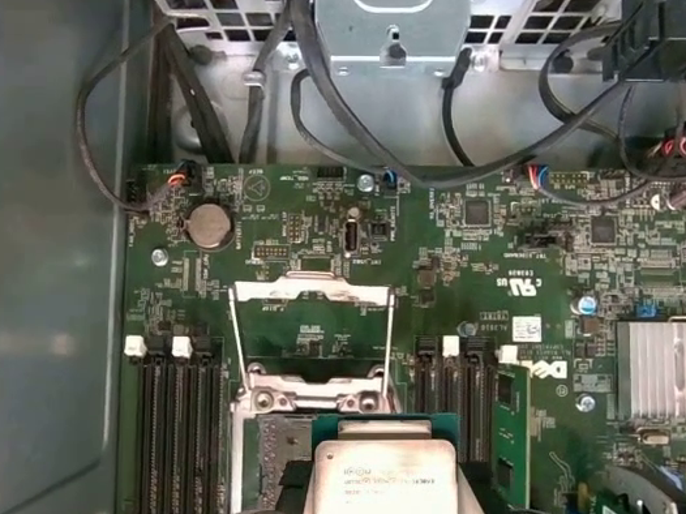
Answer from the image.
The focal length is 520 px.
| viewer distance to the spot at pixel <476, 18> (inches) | 9.1 |
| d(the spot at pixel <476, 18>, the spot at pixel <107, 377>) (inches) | 9.0 |
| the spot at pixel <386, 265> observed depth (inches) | 9.3 |
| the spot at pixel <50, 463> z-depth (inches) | 7.4 |
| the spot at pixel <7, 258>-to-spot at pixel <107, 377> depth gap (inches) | 2.4 |
